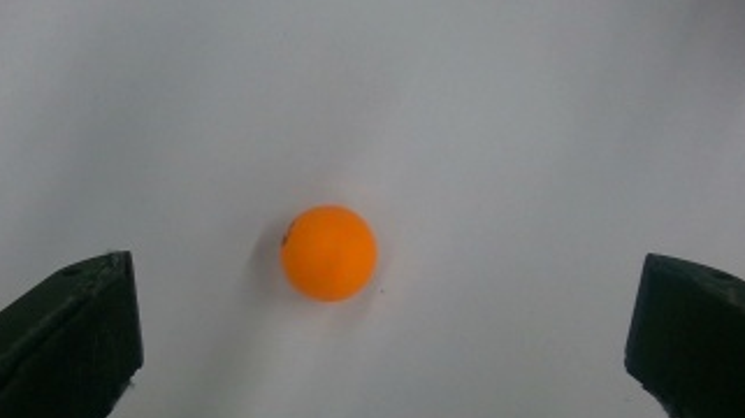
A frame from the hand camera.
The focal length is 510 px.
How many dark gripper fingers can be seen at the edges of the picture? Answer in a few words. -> Two gripper fingers
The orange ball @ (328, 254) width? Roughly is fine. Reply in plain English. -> The estimated width of the orange ball @ (328, 254) is 0.04 metres.
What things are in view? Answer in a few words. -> An orange ball, two dark gripper fingers, a pale surface
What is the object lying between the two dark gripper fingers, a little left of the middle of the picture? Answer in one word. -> Ball
